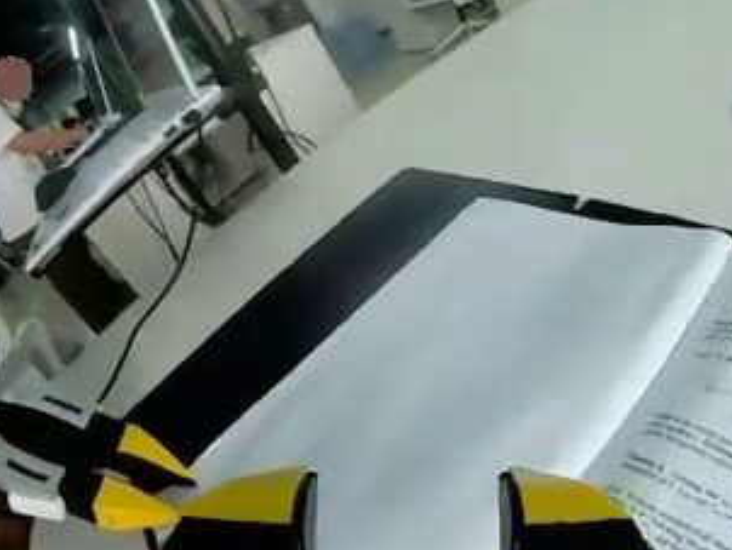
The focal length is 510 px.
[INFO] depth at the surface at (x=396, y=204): 39.2cm
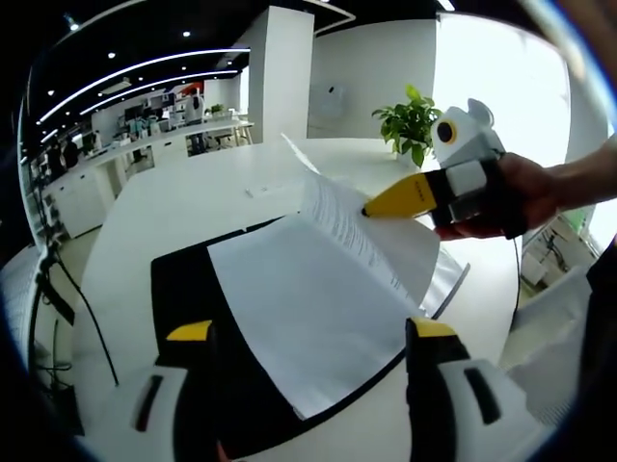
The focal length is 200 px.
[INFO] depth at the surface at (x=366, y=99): 237.9cm
